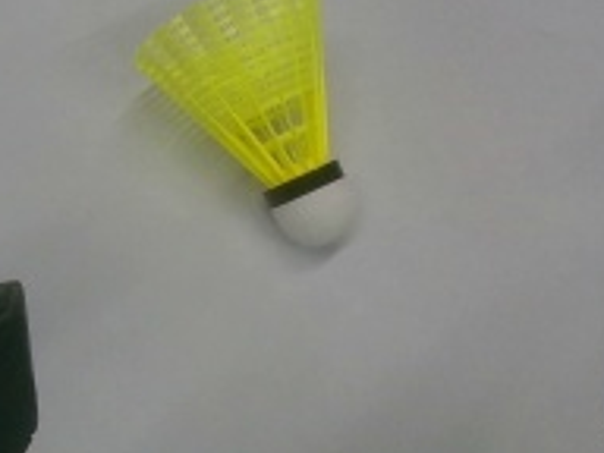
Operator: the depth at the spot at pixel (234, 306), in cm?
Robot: 21.4 centimeters
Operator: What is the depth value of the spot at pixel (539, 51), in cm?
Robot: 30.3 centimeters
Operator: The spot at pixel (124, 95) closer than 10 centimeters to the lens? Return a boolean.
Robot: False
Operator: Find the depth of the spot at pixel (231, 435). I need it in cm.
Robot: 19.8 centimeters
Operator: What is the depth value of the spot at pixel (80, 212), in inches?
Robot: 8.3 inches
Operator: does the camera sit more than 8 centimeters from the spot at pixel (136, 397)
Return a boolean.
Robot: True
